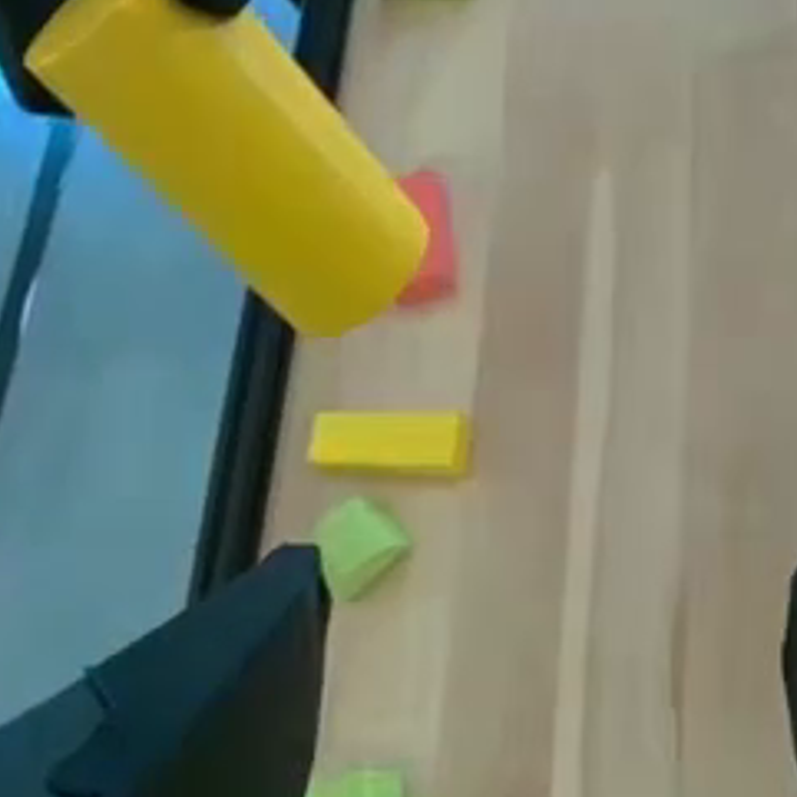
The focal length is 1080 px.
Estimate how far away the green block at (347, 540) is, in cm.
46.8
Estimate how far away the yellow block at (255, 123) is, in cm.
16.3
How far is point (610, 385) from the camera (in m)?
0.44
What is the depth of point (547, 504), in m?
0.43
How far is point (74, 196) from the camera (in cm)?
202.8
